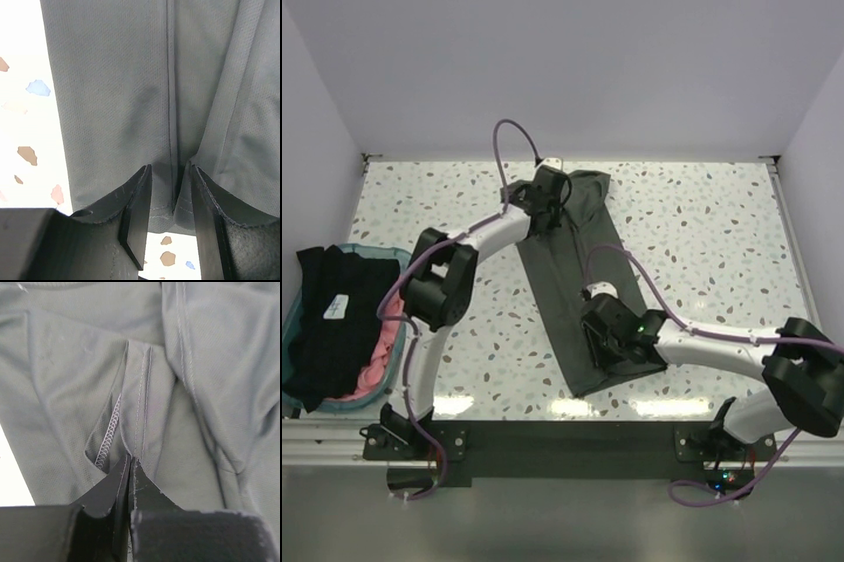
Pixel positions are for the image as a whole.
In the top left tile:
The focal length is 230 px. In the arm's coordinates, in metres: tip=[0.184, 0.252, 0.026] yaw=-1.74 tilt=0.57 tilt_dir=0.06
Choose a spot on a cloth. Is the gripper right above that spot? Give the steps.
Cloth: pixel (110, 75)
Spot straight below the gripper: (173, 164)
Offset right in the image ~ -0.041 m
Offset up in the image ~ 0.059 m
Image right, in the arm's axes = (cos(yaw), sin(yaw)) = (cos(-1.74), sin(-1.74)) = (-0.168, -0.986)
Image up, in the arm's axes = (-sin(yaw), cos(yaw)) = (0.986, -0.168)
Move = offset right * image right + offset up * image up = -0.041 * (-0.168, -0.986) + 0.059 * (0.986, -0.168) = (0.065, 0.031) m
New position = tip + move = (0.184, 0.252) + (0.065, 0.031) = (0.249, 0.283) m
Length of the move = sqrt(0.065**2 + 0.031**2) = 0.072 m
Lined up (within 0.02 m)? 0.072 >= 0.02, so no
